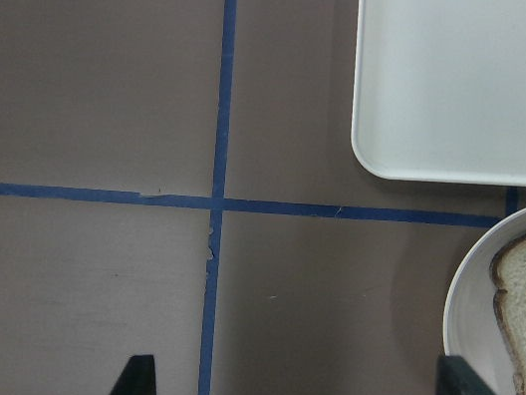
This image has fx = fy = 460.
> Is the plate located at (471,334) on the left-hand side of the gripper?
no
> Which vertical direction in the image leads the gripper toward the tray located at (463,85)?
up
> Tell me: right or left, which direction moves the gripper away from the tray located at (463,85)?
left
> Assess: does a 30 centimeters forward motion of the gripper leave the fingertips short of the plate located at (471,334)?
no
